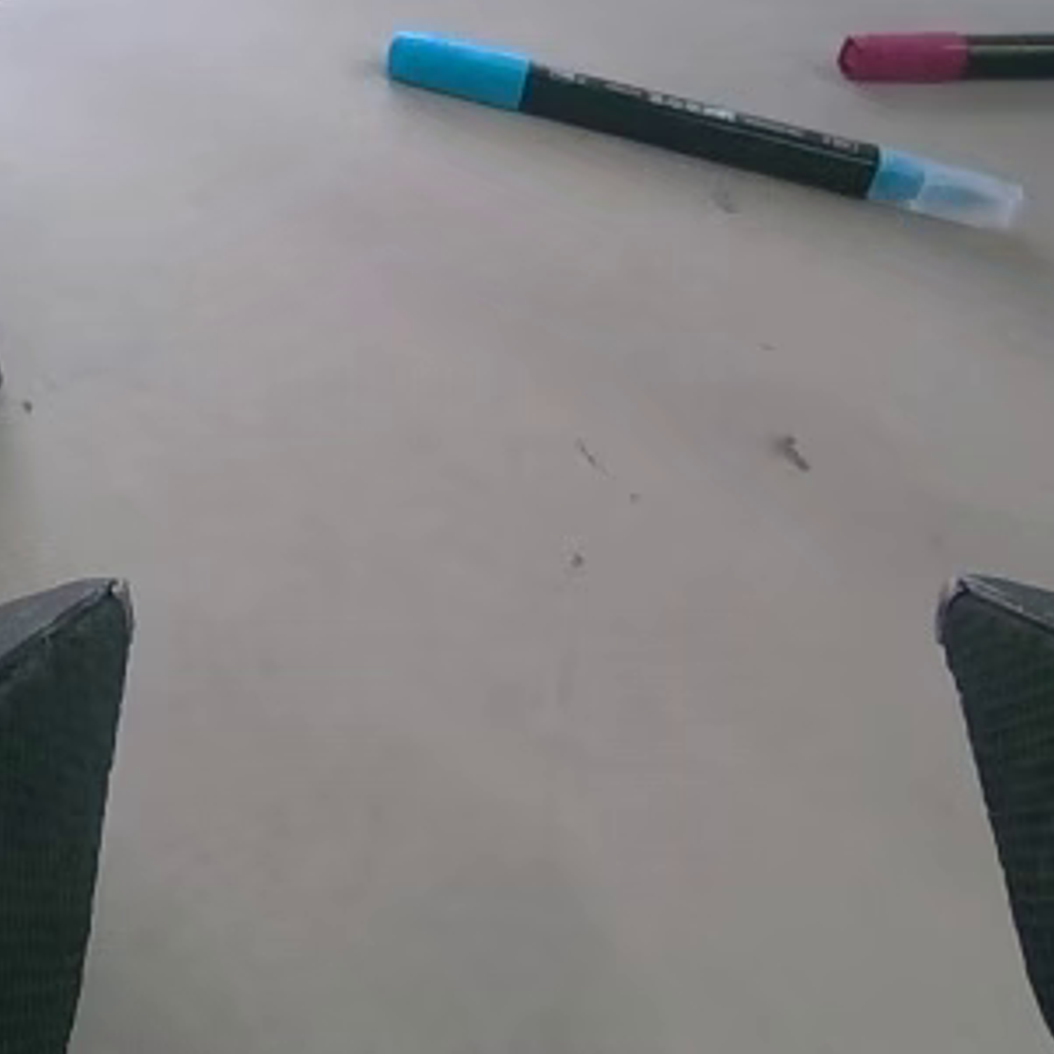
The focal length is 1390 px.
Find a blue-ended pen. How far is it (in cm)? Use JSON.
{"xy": [428, 61], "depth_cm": 29.5}
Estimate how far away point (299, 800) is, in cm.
17.8
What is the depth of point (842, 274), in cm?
27.5
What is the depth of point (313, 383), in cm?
23.3
